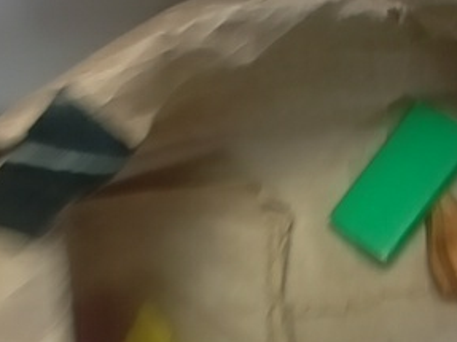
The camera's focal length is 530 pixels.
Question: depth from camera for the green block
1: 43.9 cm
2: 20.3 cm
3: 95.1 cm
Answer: 2

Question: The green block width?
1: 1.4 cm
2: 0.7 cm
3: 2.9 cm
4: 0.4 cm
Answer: 3

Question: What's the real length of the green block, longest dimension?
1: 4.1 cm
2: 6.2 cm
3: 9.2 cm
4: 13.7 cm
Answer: 2

